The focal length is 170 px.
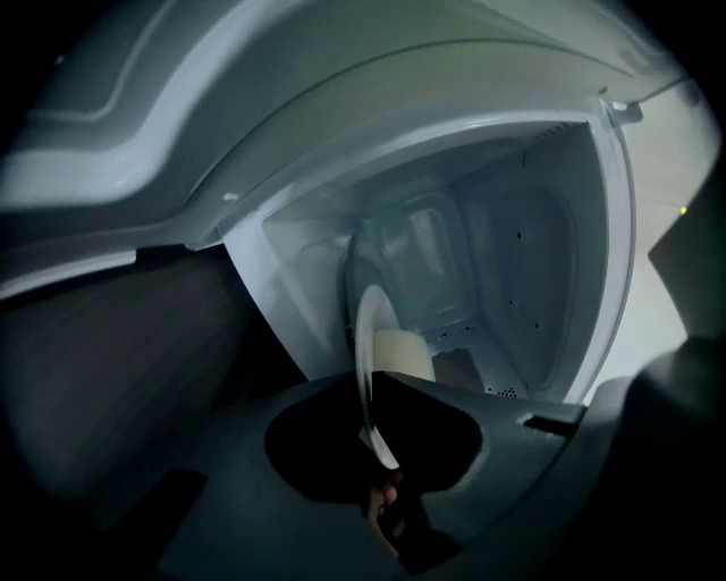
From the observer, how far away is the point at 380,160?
6.3 cm

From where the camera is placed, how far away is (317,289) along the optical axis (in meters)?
0.112

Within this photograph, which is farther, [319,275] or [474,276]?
[474,276]

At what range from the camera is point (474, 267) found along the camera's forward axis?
0.961ft

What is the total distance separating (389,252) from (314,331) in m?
0.272

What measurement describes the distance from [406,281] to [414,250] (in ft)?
0.226

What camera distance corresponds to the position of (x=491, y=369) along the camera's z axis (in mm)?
223

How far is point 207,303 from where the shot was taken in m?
0.076

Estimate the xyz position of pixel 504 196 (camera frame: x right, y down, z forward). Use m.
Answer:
(0.155, -0.101, 0.146)

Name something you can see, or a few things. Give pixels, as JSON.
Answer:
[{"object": "pale round bun", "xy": [403, 355]}, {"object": "cavity walls", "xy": [533, 262]}, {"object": "white plate", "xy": [369, 342]}]

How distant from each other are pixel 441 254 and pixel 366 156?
30.1 centimetres

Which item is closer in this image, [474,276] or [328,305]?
[328,305]

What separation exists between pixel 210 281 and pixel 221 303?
1.4 cm

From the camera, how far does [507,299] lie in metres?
0.219

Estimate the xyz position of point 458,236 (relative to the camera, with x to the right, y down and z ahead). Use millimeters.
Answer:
(178, -97, 293)

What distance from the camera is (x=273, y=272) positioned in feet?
0.279

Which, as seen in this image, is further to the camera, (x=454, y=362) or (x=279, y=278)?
(x=454, y=362)

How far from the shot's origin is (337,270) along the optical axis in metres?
0.147
